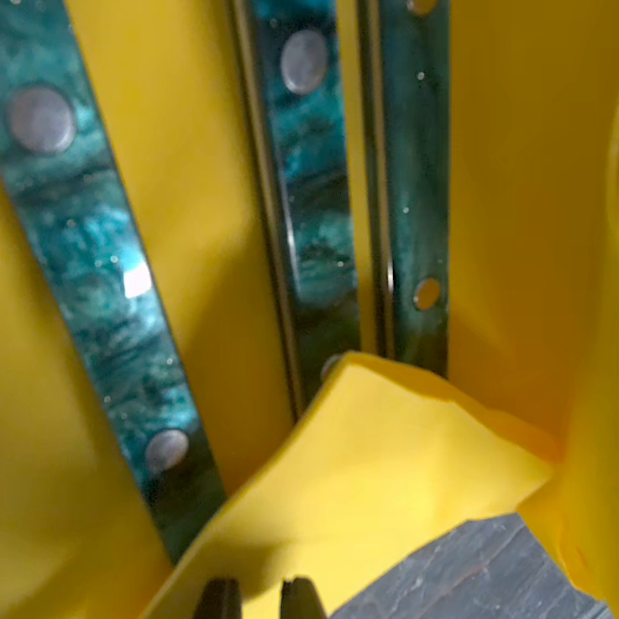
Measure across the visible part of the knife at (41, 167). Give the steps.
Physical span ≈ 1.2 cm
Opposite edges: (3, 184), (107, 141)
Span in the image = √((107 - 3)² + (184 - 141)²) = 113 px
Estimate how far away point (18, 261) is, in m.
0.072
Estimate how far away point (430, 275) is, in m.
0.100
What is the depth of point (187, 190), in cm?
7.8
